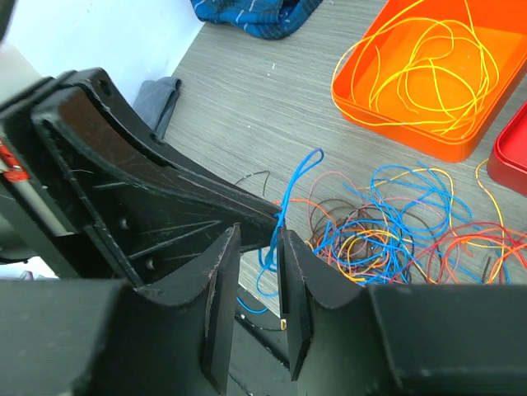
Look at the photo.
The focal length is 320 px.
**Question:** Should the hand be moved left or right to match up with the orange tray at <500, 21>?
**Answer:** Right

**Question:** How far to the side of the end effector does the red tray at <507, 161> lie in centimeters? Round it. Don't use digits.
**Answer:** Right by twenty-four centimetres

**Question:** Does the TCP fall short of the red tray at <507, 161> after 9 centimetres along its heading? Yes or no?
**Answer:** Yes

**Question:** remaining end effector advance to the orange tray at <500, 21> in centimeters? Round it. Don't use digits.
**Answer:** Thirty-three centimetres

